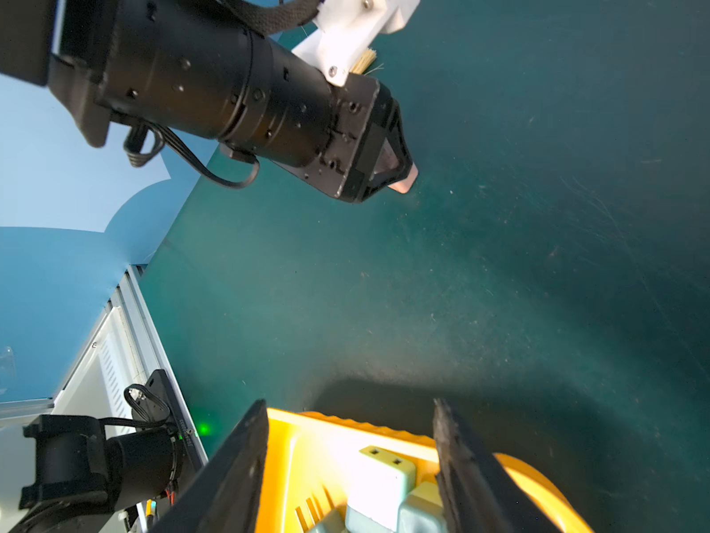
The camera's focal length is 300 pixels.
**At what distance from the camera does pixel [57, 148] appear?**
36.6 cm

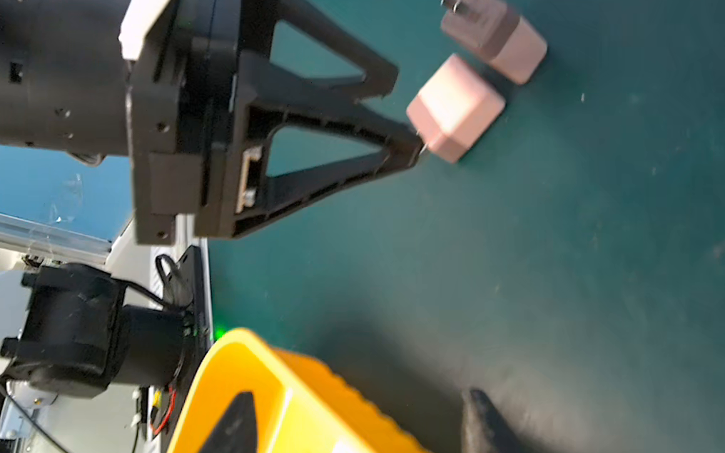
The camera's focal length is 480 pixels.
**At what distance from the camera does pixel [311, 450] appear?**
31.7 cm

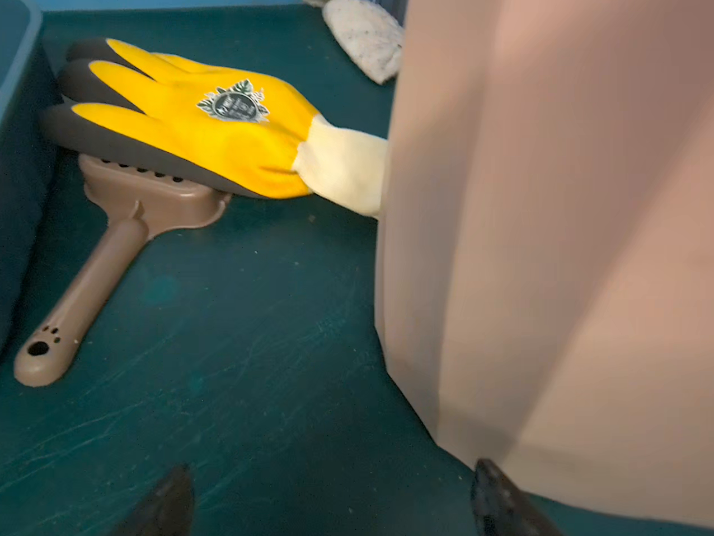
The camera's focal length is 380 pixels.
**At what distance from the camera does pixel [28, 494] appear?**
13.4 cm

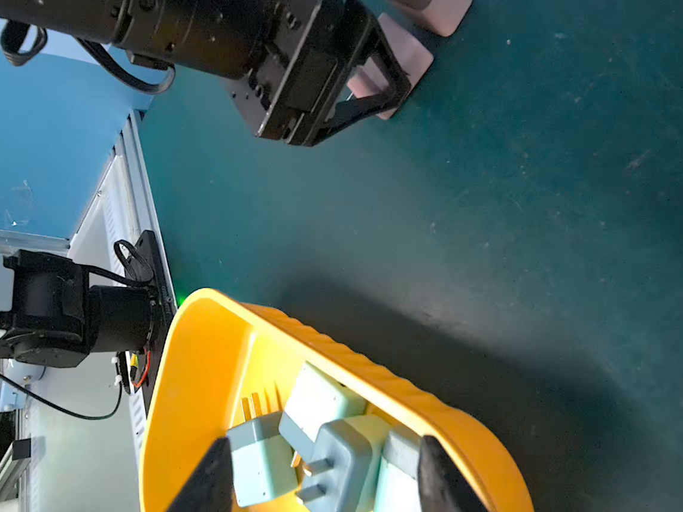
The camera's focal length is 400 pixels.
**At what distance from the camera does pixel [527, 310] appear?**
19.6 cm

